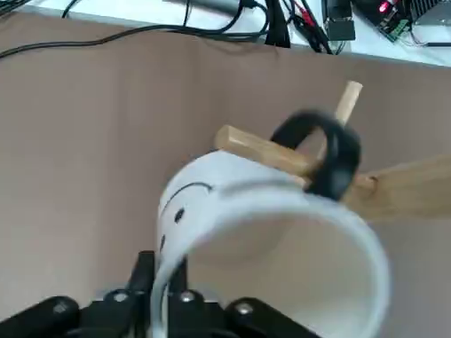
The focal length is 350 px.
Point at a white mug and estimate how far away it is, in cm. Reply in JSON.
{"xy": [276, 243], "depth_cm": 21.3}
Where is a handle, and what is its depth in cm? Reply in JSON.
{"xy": [332, 176], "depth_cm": 13.3}
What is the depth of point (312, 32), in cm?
43.9
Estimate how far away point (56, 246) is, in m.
0.34
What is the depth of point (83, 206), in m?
0.36
